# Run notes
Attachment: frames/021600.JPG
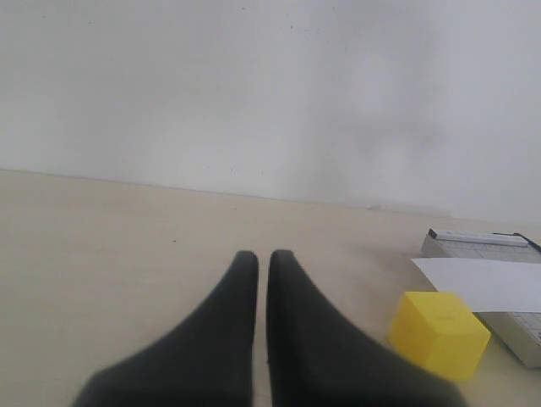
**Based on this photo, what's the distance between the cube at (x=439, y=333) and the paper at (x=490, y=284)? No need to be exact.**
194 millimeters

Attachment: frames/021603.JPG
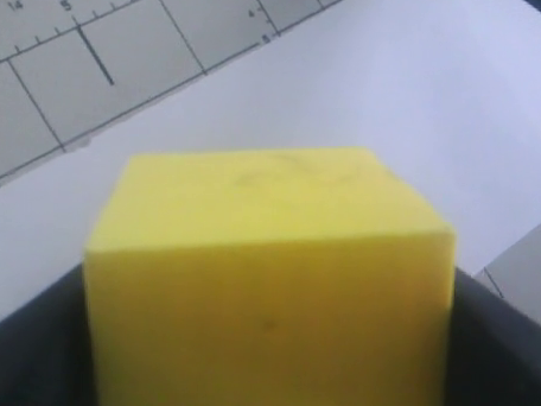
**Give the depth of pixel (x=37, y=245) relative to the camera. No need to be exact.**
174 millimeters

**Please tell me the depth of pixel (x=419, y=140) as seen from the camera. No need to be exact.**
209 millimeters

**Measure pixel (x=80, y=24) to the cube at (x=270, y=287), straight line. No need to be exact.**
130 millimeters

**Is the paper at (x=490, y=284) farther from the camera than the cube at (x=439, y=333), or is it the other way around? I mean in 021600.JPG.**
The paper

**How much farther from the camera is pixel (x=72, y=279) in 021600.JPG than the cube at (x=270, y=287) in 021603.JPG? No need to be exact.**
356 millimeters

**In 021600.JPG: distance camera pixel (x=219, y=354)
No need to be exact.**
64 millimeters

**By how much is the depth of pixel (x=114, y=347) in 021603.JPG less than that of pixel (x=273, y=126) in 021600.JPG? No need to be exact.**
591 millimeters

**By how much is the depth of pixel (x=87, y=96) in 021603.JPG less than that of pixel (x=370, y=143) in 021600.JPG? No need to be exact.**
538 millimeters

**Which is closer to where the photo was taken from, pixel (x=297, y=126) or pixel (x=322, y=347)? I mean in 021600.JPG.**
Pixel (x=322, y=347)

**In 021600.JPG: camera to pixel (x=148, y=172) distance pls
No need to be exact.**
694 millimeters

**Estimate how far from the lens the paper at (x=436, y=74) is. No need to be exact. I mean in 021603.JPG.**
216 millimeters

